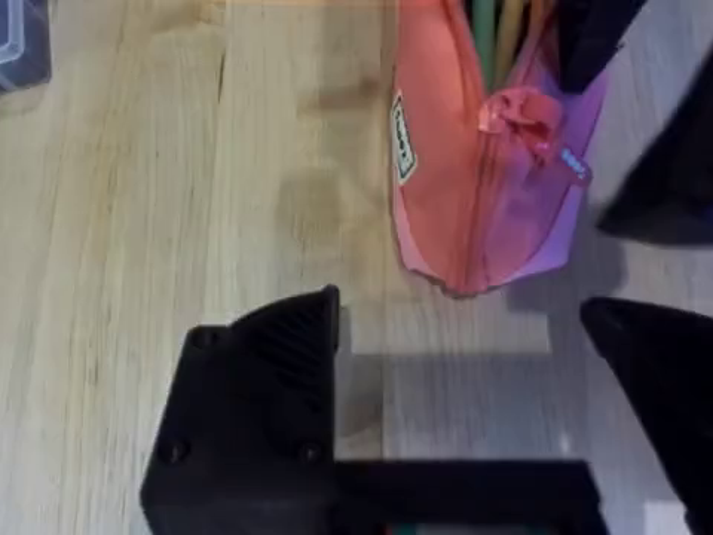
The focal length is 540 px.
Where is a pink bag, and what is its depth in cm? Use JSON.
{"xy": [490, 173], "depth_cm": 19.0}
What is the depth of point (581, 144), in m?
0.21
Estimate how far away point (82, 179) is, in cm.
30.6
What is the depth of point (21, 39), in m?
0.30
